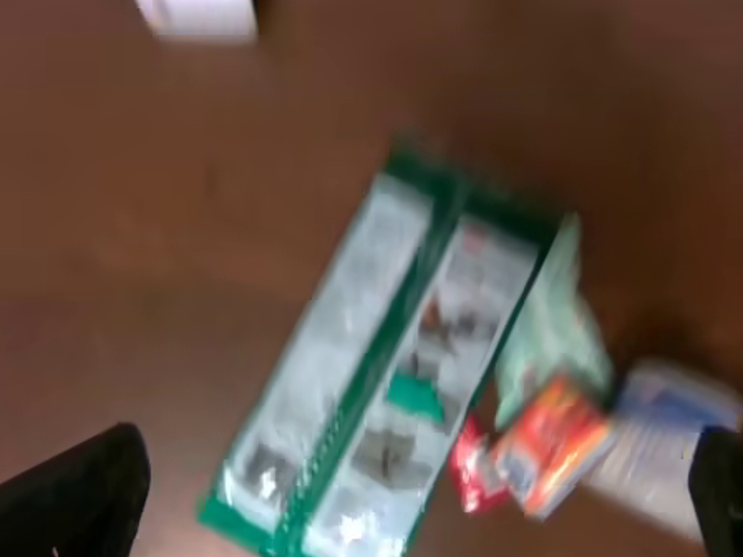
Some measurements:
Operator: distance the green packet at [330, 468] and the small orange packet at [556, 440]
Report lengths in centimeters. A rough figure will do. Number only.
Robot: 15
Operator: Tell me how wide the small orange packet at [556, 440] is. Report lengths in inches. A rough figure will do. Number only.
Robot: 2
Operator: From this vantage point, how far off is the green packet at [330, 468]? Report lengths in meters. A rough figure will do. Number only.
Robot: 0.35
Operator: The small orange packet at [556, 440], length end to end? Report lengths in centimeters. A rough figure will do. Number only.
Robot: 8
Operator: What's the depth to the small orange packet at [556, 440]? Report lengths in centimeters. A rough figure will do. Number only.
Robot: 34
